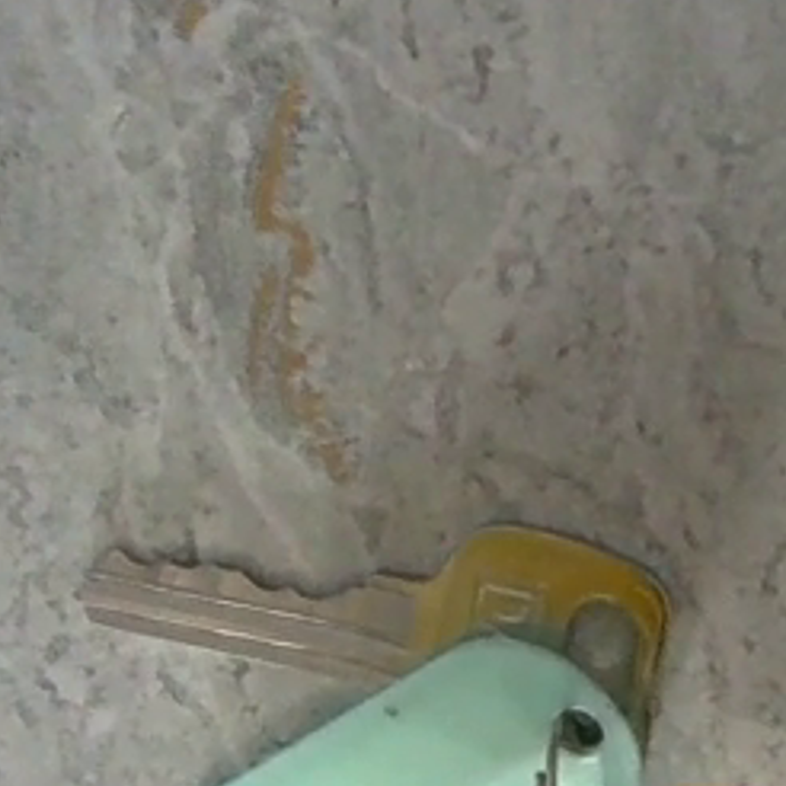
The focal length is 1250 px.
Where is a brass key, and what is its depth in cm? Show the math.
Pixel: (519, 579)
Edge pixels: (81, 599), (666, 606)
Size in the image = √((666 - 81)² + (606 - 599)²) = 585 px
Actual size ≈ 5.3 cm
Depth = focal length × actual size / size in the image = 1250 × 5.3 / 585 = 11.3 cm
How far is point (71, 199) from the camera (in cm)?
10.7
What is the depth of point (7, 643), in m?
0.12
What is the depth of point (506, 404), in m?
0.10
